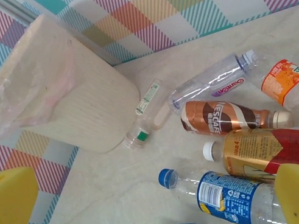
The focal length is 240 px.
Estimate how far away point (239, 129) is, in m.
0.35
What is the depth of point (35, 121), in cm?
47.9
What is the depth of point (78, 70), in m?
0.50
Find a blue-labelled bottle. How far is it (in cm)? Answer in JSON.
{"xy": [233, 194], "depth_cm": 28.9}
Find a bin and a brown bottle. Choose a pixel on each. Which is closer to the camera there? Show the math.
Bin: at (50, 93), depth ≈ 45.8 cm
Brown bottle: at (224, 116), depth ≈ 36.1 cm
Comparison: 36.1 < 45.8
Answer: brown bottle
